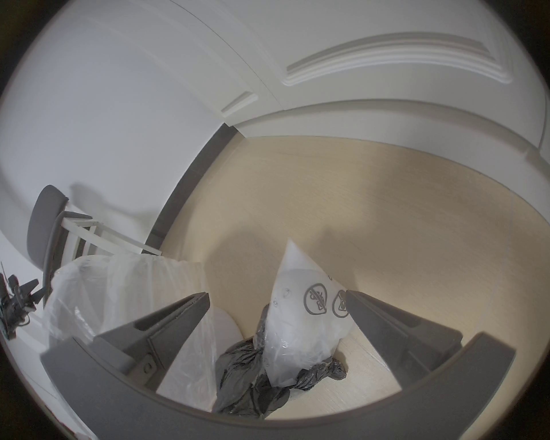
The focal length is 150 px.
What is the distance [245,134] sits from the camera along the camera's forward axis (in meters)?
0.575

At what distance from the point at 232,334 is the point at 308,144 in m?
0.396

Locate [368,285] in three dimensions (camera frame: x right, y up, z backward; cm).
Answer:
(10.1, -7.0, -13.6)

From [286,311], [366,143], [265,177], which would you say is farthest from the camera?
[265,177]

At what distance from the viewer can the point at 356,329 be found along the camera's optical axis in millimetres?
121

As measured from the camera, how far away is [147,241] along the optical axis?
71.3 cm

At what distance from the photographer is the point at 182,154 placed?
0.651 meters

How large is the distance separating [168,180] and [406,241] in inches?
36.18

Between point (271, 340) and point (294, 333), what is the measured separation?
0.024 m

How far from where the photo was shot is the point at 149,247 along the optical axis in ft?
2.108

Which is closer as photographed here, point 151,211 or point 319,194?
point 319,194

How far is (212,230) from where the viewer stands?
40.1cm

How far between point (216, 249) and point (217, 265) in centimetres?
4.9

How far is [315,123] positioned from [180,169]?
71.6 centimetres

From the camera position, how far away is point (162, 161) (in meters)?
0.611

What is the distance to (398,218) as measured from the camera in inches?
5.67

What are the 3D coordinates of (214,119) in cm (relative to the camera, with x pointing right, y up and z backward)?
(-31.7, 53.7, -65.8)

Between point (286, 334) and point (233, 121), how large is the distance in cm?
60.1

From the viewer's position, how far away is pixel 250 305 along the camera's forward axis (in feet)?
0.713

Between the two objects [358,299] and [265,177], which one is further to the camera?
[265,177]

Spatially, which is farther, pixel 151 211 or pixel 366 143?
pixel 151 211

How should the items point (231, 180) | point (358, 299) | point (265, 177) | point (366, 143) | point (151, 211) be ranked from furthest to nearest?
point (151, 211) > point (231, 180) > point (265, 177) > point (366, 143) > point (358, 299)

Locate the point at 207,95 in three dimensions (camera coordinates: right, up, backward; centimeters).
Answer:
(-22.5, 42.1, -37.9)
